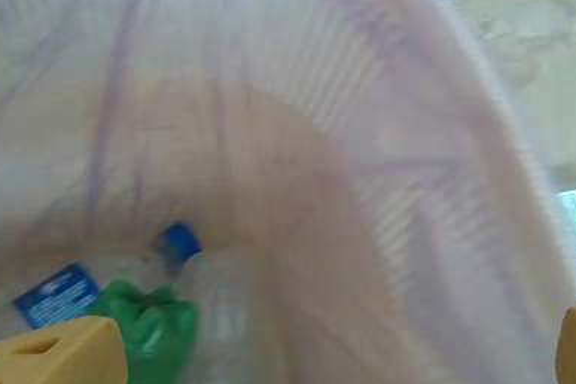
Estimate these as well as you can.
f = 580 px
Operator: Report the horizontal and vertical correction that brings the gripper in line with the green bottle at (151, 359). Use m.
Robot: 0.097 to the left and 0.173 down
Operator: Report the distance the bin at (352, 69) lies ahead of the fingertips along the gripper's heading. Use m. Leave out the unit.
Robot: 0.143
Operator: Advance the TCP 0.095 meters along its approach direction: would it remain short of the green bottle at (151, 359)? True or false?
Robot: true
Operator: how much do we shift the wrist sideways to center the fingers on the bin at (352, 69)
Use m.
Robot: 0.006 to the right
